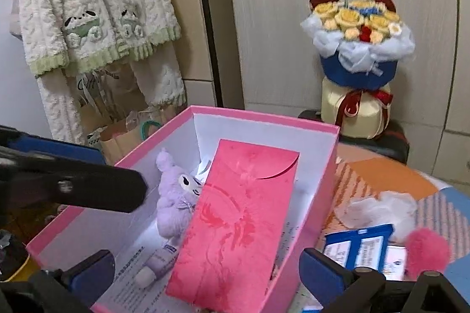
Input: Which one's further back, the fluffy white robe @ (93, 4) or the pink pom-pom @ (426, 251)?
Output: the fluffy white robe
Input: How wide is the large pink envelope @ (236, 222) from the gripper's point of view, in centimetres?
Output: 9.1 cm
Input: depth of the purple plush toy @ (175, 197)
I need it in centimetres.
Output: 35.2 cm
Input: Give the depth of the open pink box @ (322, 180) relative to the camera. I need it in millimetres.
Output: 270 mm
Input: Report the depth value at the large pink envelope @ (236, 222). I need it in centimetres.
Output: 30.4 cm
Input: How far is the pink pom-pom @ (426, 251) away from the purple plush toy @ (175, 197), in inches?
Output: 11.1 in
